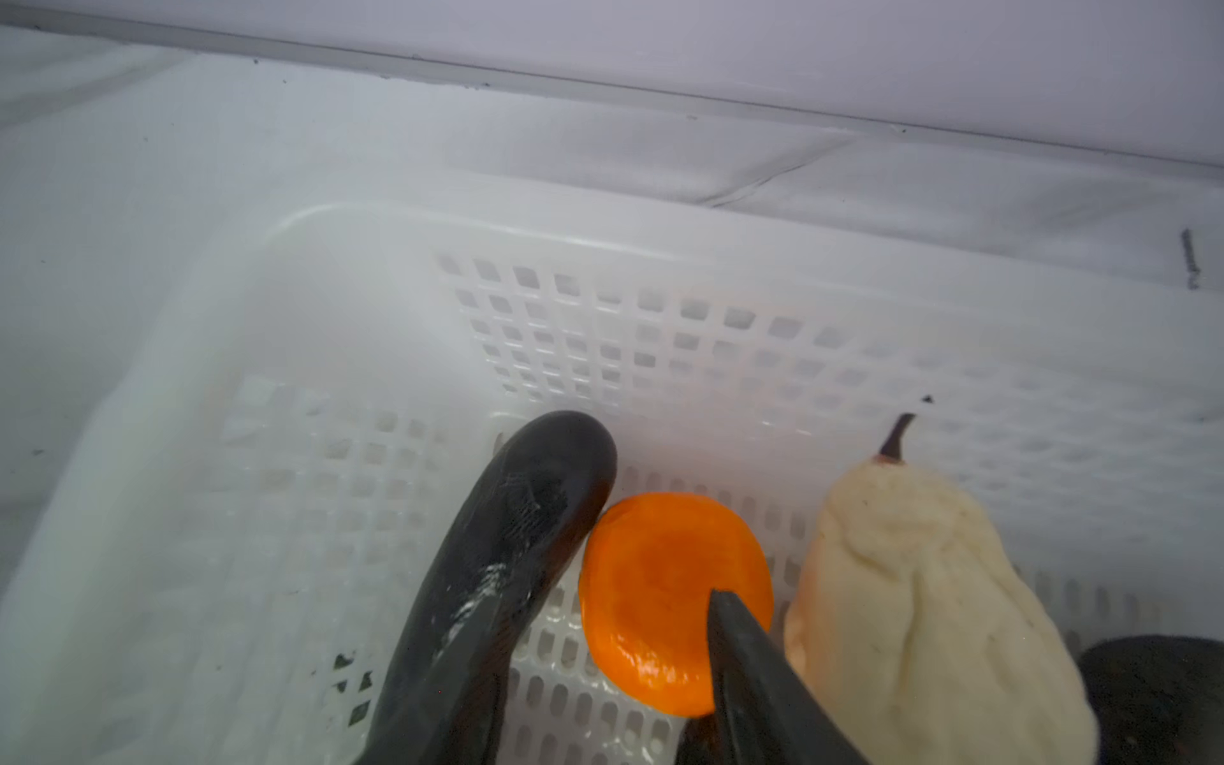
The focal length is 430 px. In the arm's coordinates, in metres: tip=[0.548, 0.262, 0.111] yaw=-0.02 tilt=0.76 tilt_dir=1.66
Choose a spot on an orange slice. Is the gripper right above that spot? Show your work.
Orange slice: at (663, 570)
Spot straight below the gripper: (612, 587)
Gap right in the image ≈ 0.015 m
Gap up in the image ≈ 0.004 m
Image right, in the arm's axes = (cos(yaw), sin(yaw)) = (cos(-0.02), sin(-0.02)) = (1.000, -0.020)
Image up, in the arm's axes = (-sin(yaw), cos(yaw)) = (0.020, 1.000)
Move = gap right · image right + gap up · image up = 0.015 · (1.000, -0.020) + 0.004 · (0.020, 1.000) = (0.015, 0.004) m
Target = tip + move = (0.548, 0.262) + (0.015, 0.004) = (0.563, 0.266) m
Length of the move = √(0.015² + 0.004²) = 0.016 m
Lined up (within 0.02 m)? 0.016 < 0.02, so yes
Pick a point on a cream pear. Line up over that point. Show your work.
Cream pear: at (913, 583)
Spot straight below the gripper: (612, 587)
Gap right in the image ≈ 0.073 m
Gap up in the image ≈ 0.004 m
Image right, in the arm's axes = (cos(yaw), sin(yaw)) = (cos(-0.02), sin(-0.02)) = (1.000, -0.020)
Image up, in the arm's axes = (-sin(yaw), cos(yaw)) = (0.020, 1.000)
Move = gap right · image right + gap up · image up = 0.073 · (1.000, -0.020) + 0.004 · (0.020, 1.000) = (0.073, 0.003) m
Target = tip + move = (0.548, 0.262) + (0.073, 0.003) = (0.621, 0.265) m
Length of the move = √(0.073² + 0.003²) = 0.073 m
Lined up before the move (within 0.02 m)? 0.073 ≥ 0.02, so no
